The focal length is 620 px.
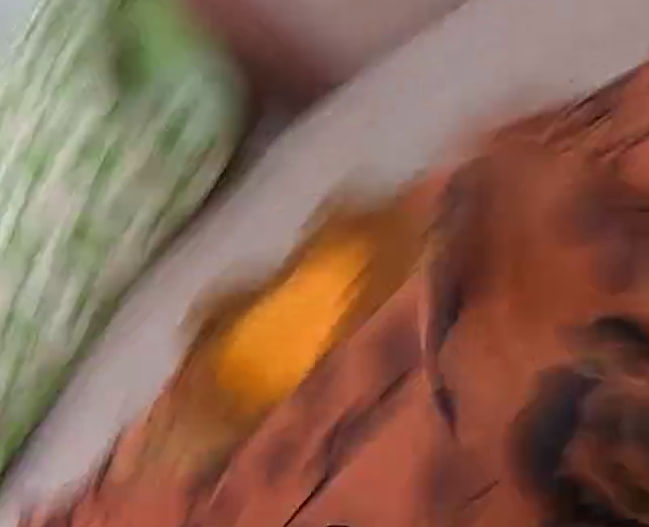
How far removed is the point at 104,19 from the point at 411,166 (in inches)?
11.79

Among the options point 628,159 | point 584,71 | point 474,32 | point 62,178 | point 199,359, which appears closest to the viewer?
point 628,159

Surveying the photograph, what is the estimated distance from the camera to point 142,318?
42.1cm

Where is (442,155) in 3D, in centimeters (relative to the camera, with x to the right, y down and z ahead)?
(4.8, -4.6, 26.1)

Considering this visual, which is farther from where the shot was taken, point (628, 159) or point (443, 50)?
point (443, 50)

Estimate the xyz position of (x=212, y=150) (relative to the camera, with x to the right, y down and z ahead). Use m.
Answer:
(-0.073, -0.072, 0.389)

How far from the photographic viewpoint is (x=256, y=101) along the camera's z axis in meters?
0.484

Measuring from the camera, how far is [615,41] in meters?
0.226

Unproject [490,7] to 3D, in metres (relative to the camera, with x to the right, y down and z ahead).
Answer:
(0.087, -0.152, 0.335)

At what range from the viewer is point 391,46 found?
0.423 metres

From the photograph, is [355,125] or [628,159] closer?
[628,159]

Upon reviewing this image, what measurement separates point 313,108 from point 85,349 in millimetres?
241

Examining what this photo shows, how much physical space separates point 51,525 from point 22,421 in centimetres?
20.6

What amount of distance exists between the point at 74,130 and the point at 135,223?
75mm

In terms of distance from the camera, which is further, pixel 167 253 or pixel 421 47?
pixel 167 253

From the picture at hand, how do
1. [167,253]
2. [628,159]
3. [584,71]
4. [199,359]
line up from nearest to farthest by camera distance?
[628,159], [584,71], [199,359], [167,253]

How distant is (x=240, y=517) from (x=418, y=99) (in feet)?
0.731

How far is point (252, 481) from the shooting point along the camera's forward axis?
19.1 cm

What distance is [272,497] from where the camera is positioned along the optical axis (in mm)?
179

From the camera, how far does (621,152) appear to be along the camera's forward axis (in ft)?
0.513

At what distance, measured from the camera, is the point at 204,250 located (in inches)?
15.92

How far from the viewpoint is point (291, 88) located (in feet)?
1.528

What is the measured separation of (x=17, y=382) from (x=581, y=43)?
0.428 m
